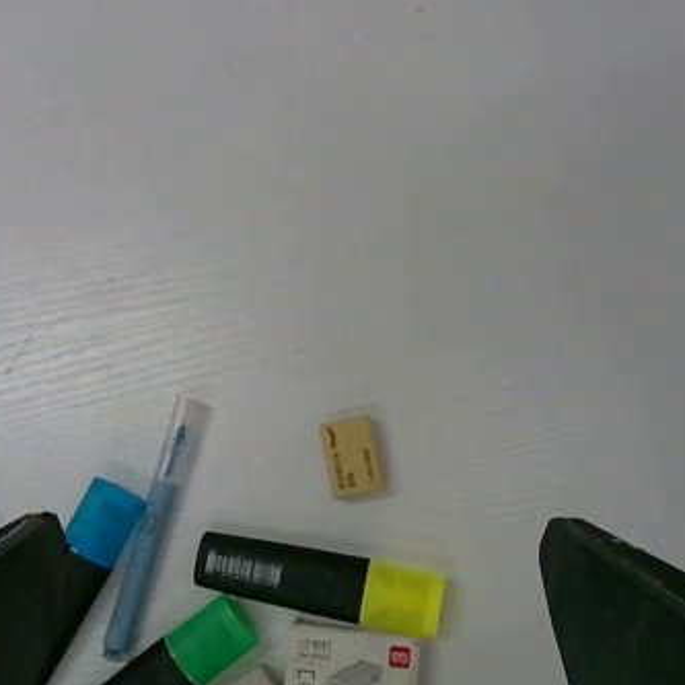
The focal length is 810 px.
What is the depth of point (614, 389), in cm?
34.5
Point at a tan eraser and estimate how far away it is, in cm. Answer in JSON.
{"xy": [356, 474], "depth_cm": 34.1}
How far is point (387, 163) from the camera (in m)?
0.366
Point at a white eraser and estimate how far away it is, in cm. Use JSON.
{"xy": [338, 665], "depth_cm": 32.9}
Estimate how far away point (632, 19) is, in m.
0.362
